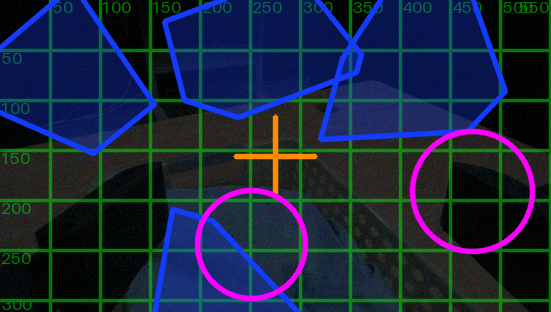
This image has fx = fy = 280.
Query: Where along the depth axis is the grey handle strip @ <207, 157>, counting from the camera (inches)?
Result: 11.1
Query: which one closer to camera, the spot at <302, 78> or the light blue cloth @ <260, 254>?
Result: light blue cloth @ <260, 254>
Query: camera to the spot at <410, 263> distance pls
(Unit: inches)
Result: 8.3
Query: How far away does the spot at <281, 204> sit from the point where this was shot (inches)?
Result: 11.0
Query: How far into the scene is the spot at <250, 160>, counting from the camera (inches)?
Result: 12.2
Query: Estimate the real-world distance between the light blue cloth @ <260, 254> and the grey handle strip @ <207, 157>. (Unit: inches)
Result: 4.9
